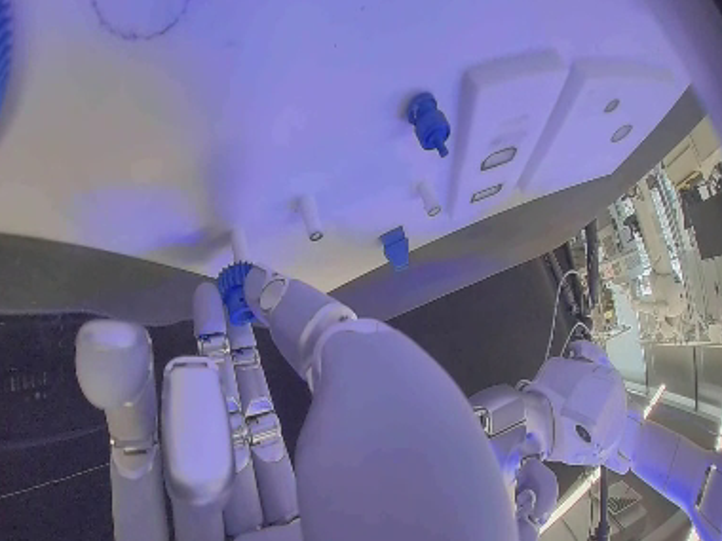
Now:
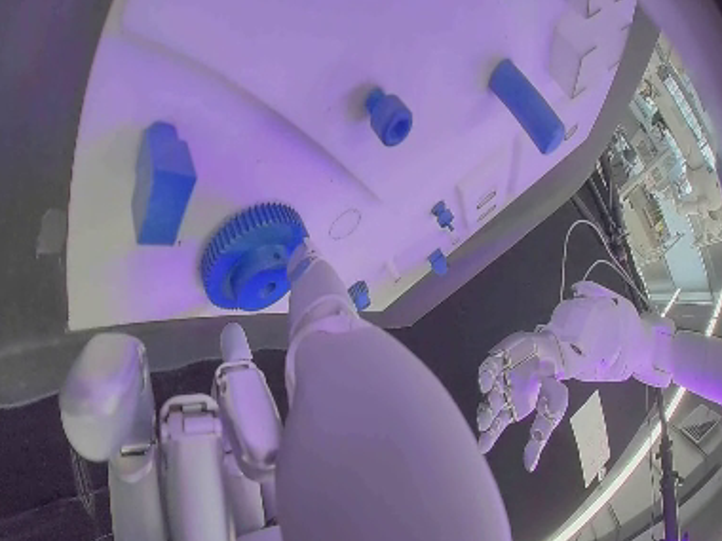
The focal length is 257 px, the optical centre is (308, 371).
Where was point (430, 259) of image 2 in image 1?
[385, 242]
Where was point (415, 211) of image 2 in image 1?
[372, 78]
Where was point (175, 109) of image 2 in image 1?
moved
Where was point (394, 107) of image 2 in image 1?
moved
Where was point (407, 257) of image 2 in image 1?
[346, 213]
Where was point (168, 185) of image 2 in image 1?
moved
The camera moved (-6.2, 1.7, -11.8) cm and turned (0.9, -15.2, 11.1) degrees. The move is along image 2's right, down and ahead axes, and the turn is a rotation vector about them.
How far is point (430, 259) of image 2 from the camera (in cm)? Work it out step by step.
Match in image 1: (385, 242)
Lens distortion: too large to triangulate
Depth ≈ 28.3 cm
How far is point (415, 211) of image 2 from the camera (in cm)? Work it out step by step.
Match in image 1: (372, 78)
Lens distortion: too large to triangulate
Depth ≈ 17.9 cm
